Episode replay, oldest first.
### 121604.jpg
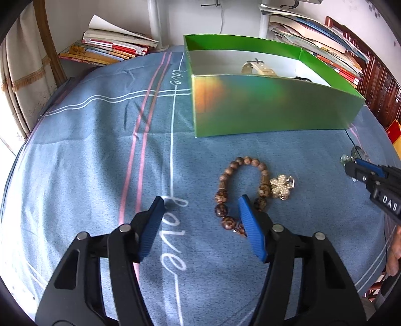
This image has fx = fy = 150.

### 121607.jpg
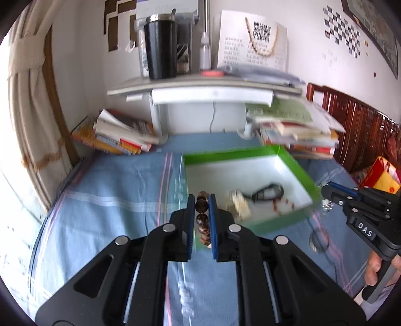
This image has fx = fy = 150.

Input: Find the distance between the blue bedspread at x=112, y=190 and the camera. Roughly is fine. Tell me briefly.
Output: 354 millimeters.
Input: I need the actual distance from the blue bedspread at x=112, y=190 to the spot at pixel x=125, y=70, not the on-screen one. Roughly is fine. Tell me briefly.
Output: The distance is about 419 millimeters.
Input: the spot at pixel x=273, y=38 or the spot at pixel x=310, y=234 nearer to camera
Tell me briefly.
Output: The spot at pixel x=310, y=234.
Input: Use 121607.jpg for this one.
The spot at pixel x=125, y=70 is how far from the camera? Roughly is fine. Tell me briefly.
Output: Depth: 448 millimeters.
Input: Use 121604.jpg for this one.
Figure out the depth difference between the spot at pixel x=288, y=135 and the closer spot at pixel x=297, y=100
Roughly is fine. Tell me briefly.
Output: About 39 millimeters further away.
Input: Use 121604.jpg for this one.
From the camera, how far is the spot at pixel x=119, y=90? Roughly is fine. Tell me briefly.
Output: Close to 240 millimeters.
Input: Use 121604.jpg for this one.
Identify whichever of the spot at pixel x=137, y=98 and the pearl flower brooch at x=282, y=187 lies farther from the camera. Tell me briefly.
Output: It's the spot at pixel x=137, y=98.
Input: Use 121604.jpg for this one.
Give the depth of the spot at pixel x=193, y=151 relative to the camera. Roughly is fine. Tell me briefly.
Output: It's roughly 156 millimeters from the lens.
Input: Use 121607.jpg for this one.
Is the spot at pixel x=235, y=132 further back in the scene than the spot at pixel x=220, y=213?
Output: yes
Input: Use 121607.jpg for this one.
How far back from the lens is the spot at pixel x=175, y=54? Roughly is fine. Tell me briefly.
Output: The camera is 286 millimeters from the spot at pixel x=175, y=54.
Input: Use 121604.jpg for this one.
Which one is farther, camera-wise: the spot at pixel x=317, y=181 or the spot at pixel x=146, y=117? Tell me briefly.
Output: Looks like the spot at pixel x=146, y=117.
